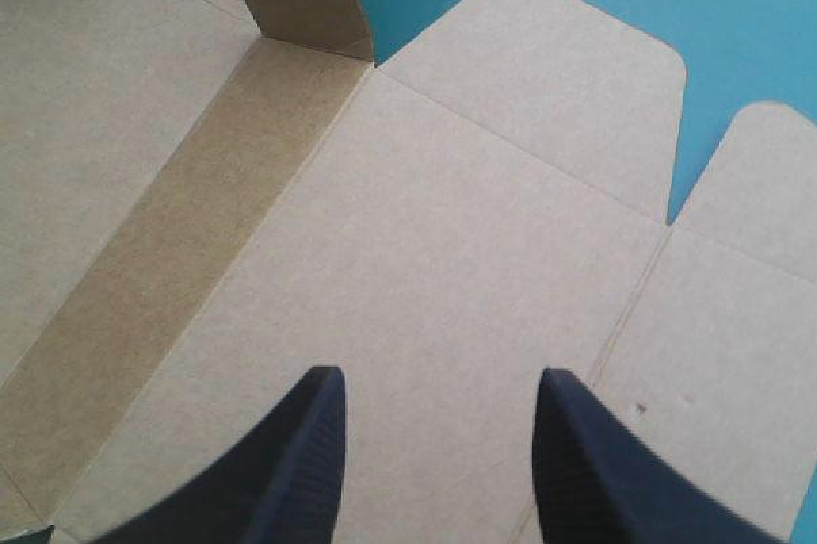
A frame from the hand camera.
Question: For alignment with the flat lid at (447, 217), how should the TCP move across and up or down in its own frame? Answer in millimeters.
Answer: right by 7 mm, down by 46 mm

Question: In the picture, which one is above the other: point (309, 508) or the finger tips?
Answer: the finger tips

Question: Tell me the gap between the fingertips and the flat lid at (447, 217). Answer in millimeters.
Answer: around 253 mm

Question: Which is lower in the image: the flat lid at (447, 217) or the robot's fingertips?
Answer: the robot's fingertips

